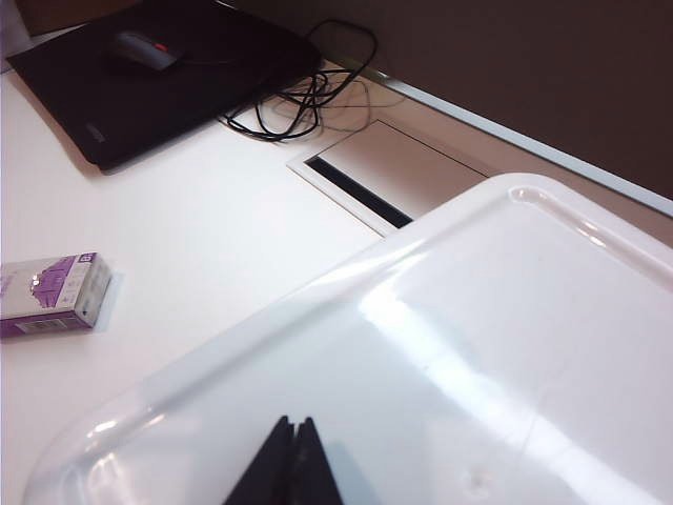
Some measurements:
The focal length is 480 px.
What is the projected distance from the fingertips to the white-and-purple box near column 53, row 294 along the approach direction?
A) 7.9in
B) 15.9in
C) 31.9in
A)
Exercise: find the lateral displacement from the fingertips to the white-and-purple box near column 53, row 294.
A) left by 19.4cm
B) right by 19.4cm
A)
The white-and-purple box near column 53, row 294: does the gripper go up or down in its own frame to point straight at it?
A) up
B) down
B)
